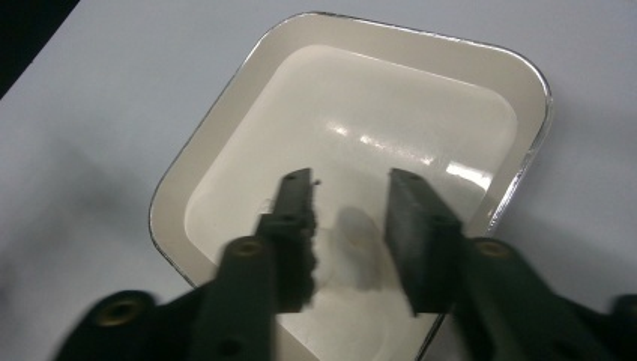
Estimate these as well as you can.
Input: Could you tell me how far apart pixel (53, 199) and pixel (250, 77) really are? Round it.
Output: About 19 cm.
Input: Could you tell me how far apart pixel (458, 175) and pixel (476, 24) really are? Round it.
Output: About 8 cm.
Input: Could you tell me how far apart pixel (209, 139) and pixel (316, 197) really are? Round it.
Output: About 7 cm.
Input: Is pixel (316, 197) located more distant from the camera compared to pixel (102, 244)? Yes or no?
Output: no
Input: How far away does pixel (53, 199) sit from the point where this was shot? Round it.
Output: 25 cm, roughly.
Input: Checking: how far is pixel (476, 24) from my camera right now? Round it.
Output: Maybe 16 cm.
Input: Camera-to-pixel (250, 77) range? Round it.
Output: The depth is 19 cm.
